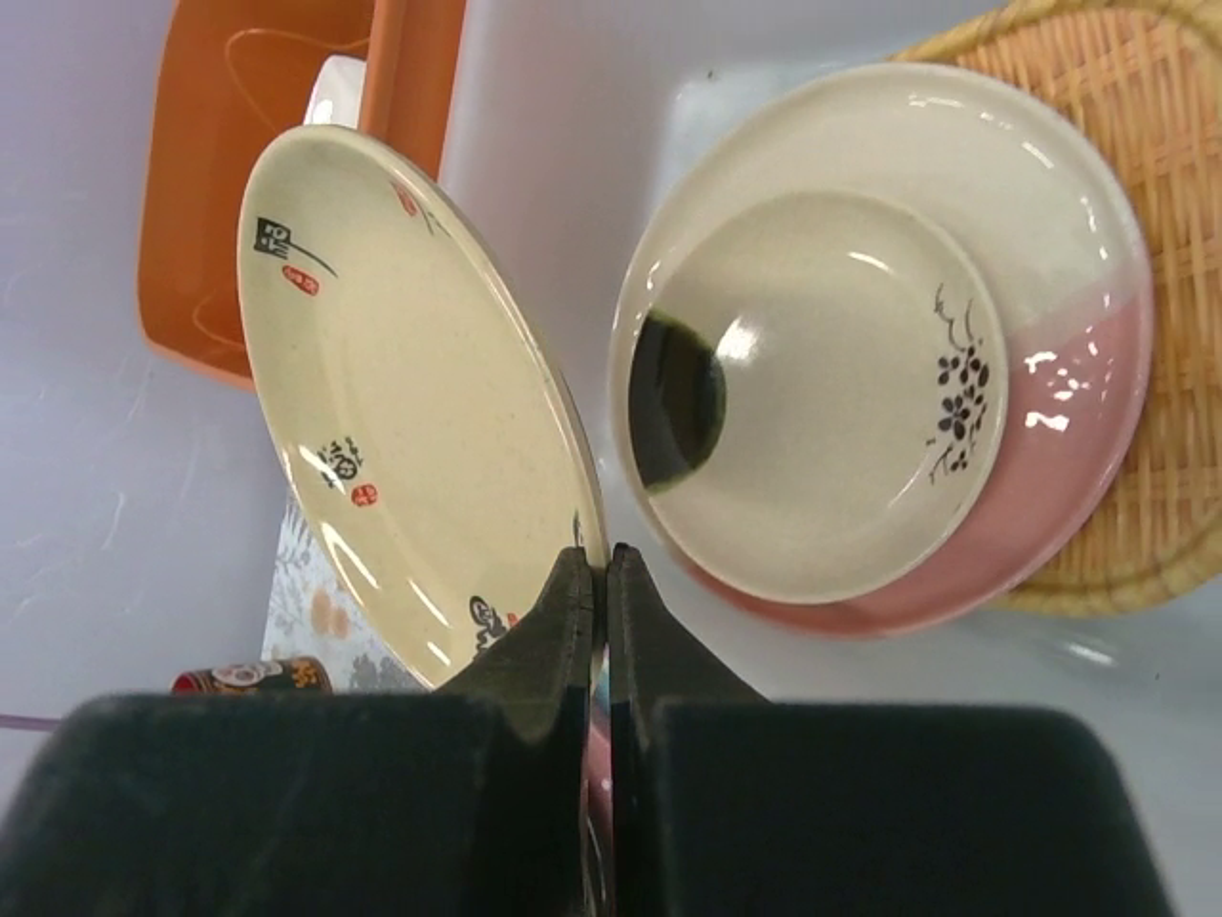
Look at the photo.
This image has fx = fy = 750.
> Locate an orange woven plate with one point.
(1127,115)
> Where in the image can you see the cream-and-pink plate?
(1070,459)
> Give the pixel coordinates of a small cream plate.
(821,402)
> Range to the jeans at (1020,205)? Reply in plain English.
I'd need a view that shows the jeans, and this one doesn't.
